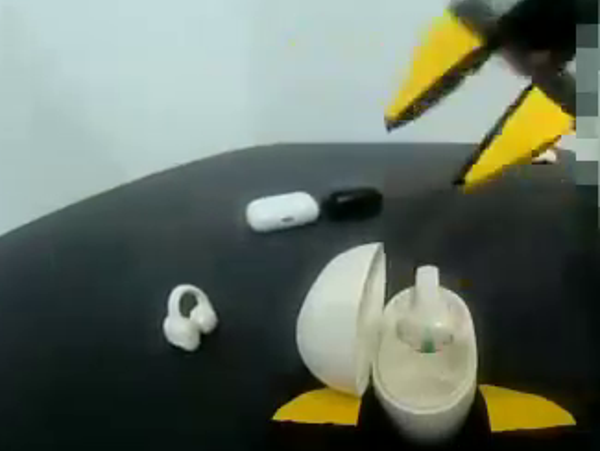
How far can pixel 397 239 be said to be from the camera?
0.256 m

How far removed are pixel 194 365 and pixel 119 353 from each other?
4.6 cm

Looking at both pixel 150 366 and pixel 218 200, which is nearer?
pixel 150 366

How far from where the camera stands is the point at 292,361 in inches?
6.00

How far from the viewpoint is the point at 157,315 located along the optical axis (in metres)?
0.203

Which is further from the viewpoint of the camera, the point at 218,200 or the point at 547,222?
the point at 218,200

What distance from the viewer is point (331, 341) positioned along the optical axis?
9.4 cm

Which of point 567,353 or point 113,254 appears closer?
point 567,353

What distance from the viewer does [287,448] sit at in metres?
0.077

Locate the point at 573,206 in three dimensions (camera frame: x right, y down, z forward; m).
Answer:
(0.229, -0.015, 0.272)

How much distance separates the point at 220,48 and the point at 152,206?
0.431 metres

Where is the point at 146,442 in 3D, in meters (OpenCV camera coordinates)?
(-0.060, 0.074, 0.116)

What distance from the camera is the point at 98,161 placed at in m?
0.575

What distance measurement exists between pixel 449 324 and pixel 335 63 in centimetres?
69.3

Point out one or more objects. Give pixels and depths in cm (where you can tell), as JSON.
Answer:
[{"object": "loose white earphone", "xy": [191, 316], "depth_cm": 17.8}, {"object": "open white charging case", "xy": [427, 376], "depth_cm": 9.1}, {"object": "black table", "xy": [26, 361]}, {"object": "closed white case", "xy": [283, 211], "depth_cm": 30.6}, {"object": "closed black case", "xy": [351, 200], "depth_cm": 31.2}]

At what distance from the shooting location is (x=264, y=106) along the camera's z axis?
82.4 cm

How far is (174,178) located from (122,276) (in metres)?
0.363

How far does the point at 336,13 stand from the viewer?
0.670 m
